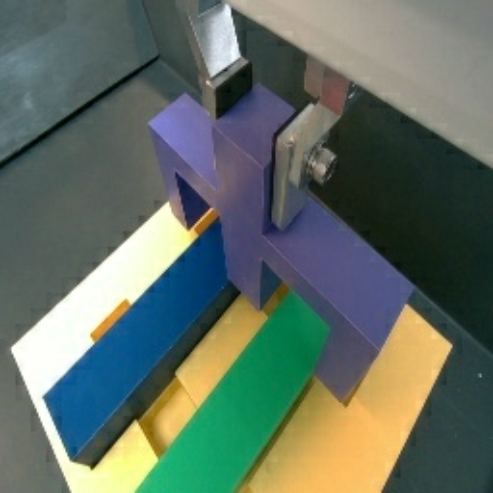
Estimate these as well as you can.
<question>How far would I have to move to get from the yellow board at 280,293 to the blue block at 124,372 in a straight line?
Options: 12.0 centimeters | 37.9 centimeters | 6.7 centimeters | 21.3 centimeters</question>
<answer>12.0 centimeters</answer>
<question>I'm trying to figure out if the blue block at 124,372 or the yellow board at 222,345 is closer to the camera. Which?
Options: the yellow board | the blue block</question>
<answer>the blue block</answer>
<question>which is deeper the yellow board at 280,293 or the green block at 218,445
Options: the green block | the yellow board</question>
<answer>the yellow board</answer>
